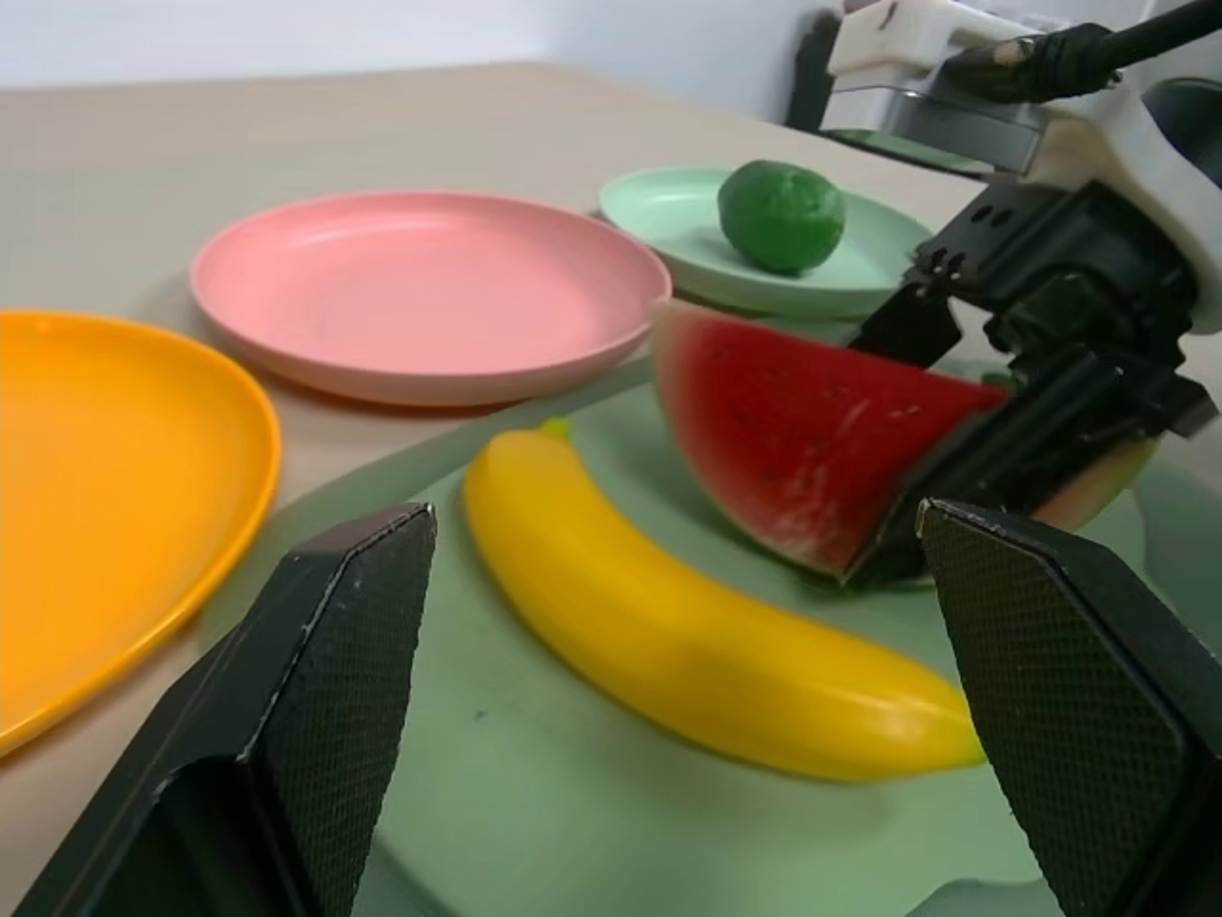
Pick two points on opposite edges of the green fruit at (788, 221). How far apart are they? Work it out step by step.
Real size ≈ 6.8 cm
Edges: (717, 197), (840, 239)
Size in pixels = √((840 − 717)² + (239 − 197)²) = 130 px
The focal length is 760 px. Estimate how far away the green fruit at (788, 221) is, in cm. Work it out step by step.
Depth = focal length × real size ÷ size in pixels = 760 × 6.8 ÷ 130 = 39.8 cm
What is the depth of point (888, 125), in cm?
15.7
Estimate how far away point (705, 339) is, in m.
0.20
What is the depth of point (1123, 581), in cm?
7.0
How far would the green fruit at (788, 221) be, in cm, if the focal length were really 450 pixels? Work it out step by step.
Depth = focal length × real size ÷ size in pixels = 450 × 6.8 ÷ 130 = 23.5 cm
